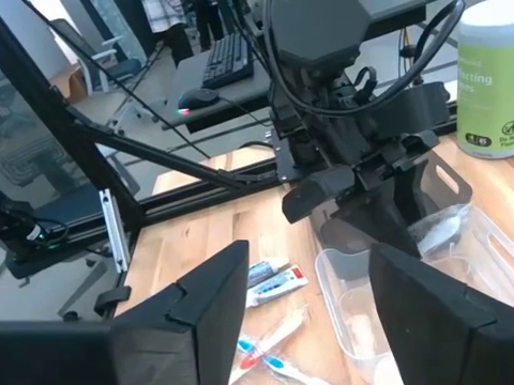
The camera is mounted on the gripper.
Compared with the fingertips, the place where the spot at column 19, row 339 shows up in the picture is lower.
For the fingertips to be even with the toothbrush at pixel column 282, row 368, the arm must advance 7.4 in.
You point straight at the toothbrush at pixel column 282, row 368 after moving 0.6 in to the left and 10.1 in down.
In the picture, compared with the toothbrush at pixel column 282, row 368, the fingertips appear higher.
